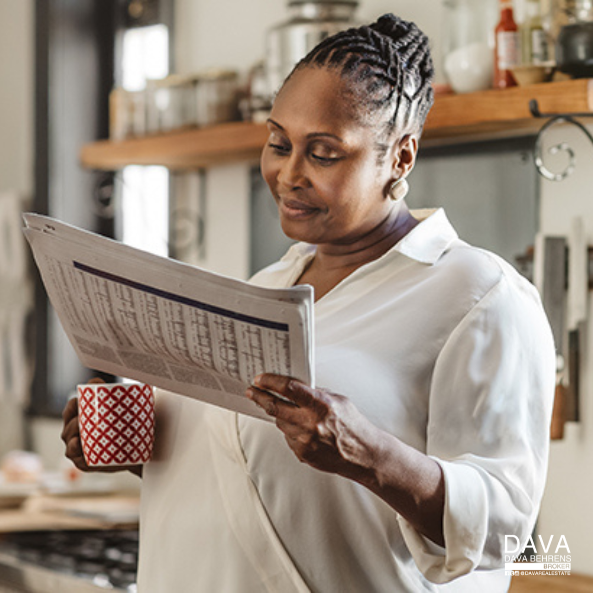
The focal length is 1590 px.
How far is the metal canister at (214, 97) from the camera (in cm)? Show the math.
Endpoints: (217, 71), (217, 124)
True size ≈ 10.6 cm
Size in the image = 124 - 71 = 53 px
Depth = focal length * true size / size in the image = 1590 * 10.6 / 53 = 318.0 cm
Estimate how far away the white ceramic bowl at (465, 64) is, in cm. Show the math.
Endpoints: (468, 44), (468, 92)
True size ≈ 7.8 cm
Size in the image = 92 - 44 = 48 px
Depth = focal length * true size / size in the image = 1590 * 7.8 / 48 = 258.4 cm
